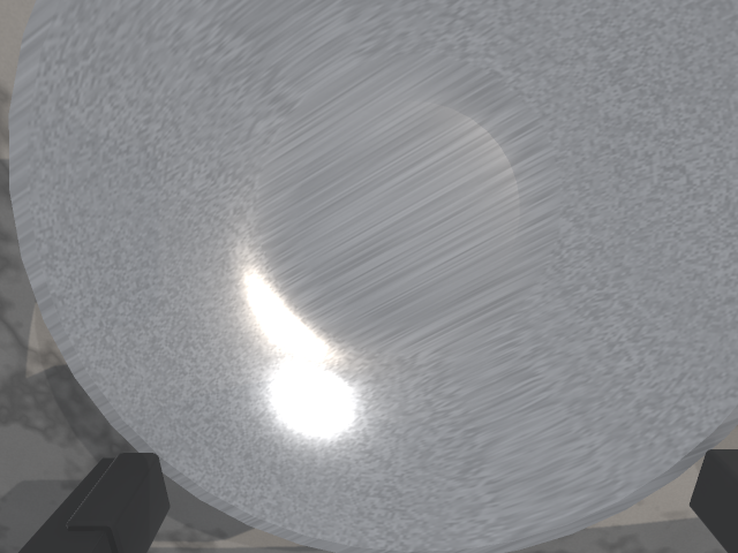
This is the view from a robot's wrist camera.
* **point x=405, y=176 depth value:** 11 cm
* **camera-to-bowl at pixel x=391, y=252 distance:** 12 cm
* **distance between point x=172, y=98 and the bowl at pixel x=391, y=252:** 6 cm
